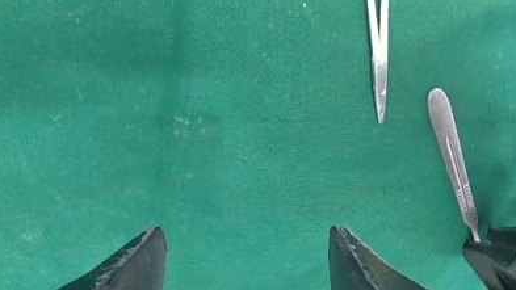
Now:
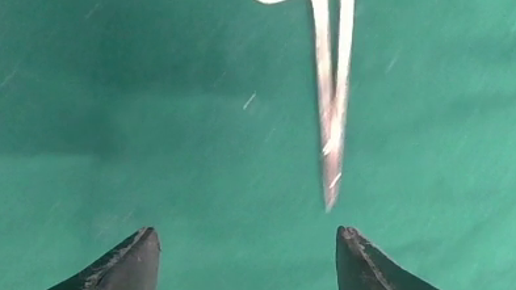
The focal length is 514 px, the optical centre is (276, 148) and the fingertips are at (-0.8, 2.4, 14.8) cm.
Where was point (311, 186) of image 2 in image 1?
[362, 101]
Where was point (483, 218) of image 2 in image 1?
out of view
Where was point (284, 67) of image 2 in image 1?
out of view
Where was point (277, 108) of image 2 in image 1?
[331, 12]
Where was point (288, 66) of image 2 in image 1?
out of view
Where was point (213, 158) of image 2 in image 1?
[275, 62]
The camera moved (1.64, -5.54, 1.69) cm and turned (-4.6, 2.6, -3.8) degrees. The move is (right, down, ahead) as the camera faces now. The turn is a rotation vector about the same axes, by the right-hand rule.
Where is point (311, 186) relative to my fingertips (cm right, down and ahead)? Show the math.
Same point in image 1: (362, 101)
Lens distortion: small
With the camera's turn undone = (362, 101) rotated by (4.6, -2.6, 3.8) degrees = (343, 65)
Disparity in y = 65 - 186 = -121 px
Pixels from centre = 65 - 148 = -83 px
Depth = (focal length × move down - pixels from centre × move ahead) / disparity = (514 × (-5.54) - (-83) × 1.69) / (-121) = (-2847.56 - (-140.27)) / (-121) = -2707.29 / (-121) = 22.4 cm
Right of the camera = (x - centre x) × depth / focal length = (311 - 276) × 22.4 / 514 = 1.5 cm
Down from the camera = (y - centre y) × depth / focal length = (186 - 148) × 22.4 / 514 = 1.7 cm
From the fingertips = (right, down, depth) - fingertips = (1.5, 1.7, 22.4) - (-0.8, 2.4, 14.8) = (2.3, -0.7, 7.6) cm
Is that point where the fingertips would close? no
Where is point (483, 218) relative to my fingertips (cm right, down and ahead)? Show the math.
Same point in image 1: out of view, so can't triangulate
Depth by eye ≈ 28.4 cm
Right of the camera = (x - centre x) × depth / focal length = (483 - 276) × 28.4 / 514 = 11.4 cm
Down from the camera = (y - centre y) × depth / focal length = (218 - 148) × 28.4 / 514 = 3.9 cm
From the fingertips = (right, down, depth) - fingertips = (11.4, 3.9, 28.4) - (-0.8, 2.4, 14.8) = (12.2, 1.5, 13.6) cm
Is that point where the fingertips would close? no
